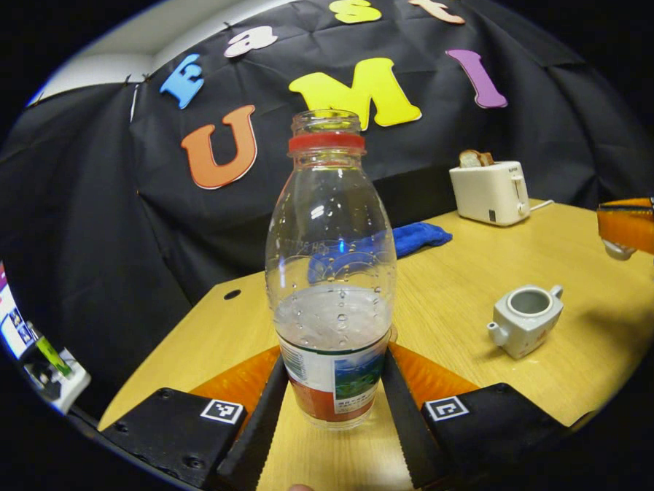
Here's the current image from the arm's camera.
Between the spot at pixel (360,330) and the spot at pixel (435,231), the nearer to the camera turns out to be the spot at pixel (360,330).
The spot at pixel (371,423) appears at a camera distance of 5 inches.
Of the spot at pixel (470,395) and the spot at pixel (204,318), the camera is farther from the spot at pixel (204,318).
